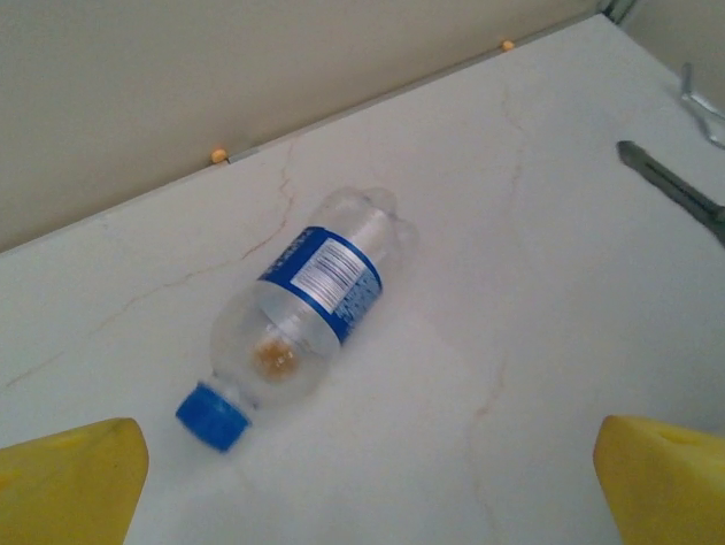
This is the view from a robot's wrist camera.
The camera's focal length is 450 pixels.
The distance from the camera to the point at [72, 279] is 0.26 m.
The estimated depth of the point at [52, 138] from the camera is 0.24 m.
The scene depth at the point at [56, 298] is 0.25 m.
As far as I can tell, the point at [102, 314] is 0.25 m from the camera.
The point at [303, 348] lies at roughly 0.22 m from the camera.
From the lens, the point at [683, 220] is about 0.39 m away.
